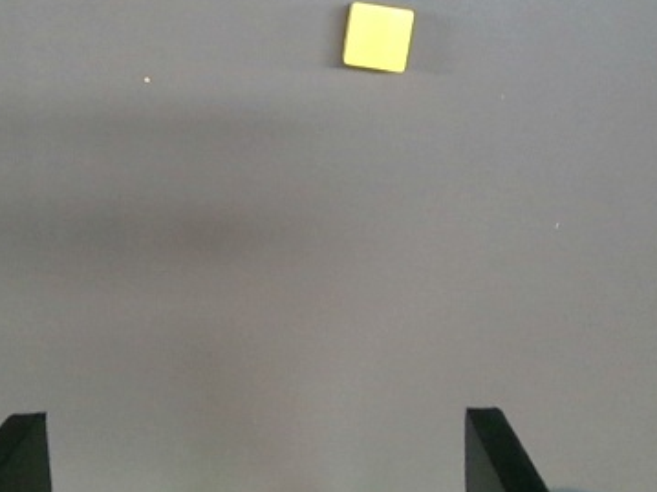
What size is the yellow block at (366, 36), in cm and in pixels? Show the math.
True span ≈ 5.4 cm
Edges: (342, 33), (410, 42)
Span in the image = √((410 - 342)² + (42 - 33)²) = 69 px
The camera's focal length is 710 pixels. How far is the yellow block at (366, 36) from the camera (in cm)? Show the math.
Distance from the camera = focal length · true span / span in the image = 710 · 5.4 / 69 = 55.6 cm
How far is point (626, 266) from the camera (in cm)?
64.6
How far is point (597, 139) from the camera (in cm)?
62.1
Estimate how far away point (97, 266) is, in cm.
66.7
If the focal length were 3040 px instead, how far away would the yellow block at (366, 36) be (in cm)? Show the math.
Distance from the camera = focal length · true span / span in the image = 3040 · 5.4 / 69 = 237.9 cm
